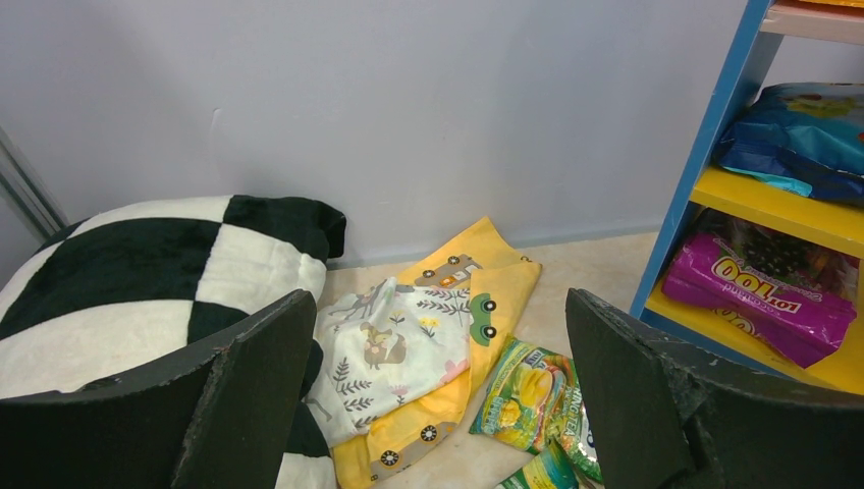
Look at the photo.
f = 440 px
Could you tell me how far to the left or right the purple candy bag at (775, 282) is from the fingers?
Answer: About 29.3 cm right, I think.
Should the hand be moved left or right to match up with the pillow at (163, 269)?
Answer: The answer is left.
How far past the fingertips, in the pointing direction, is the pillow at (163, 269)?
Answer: 16.5 cm along the approach axis.
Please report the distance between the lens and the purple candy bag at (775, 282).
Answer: 37.9 cm from the camera.
